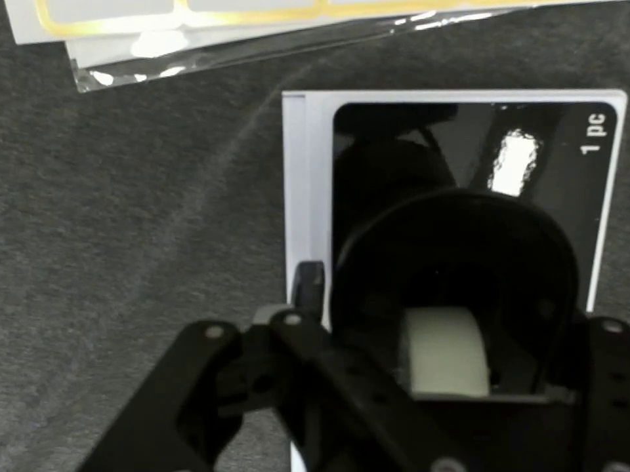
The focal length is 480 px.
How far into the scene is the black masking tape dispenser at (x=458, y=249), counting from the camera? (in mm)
134mm.
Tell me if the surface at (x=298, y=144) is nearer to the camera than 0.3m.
Yes.
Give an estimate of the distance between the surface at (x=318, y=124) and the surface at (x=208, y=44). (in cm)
5.3cm.
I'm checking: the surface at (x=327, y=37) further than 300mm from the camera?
No.
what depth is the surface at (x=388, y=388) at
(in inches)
3.5in.
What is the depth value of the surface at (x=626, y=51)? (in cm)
18.0cm.
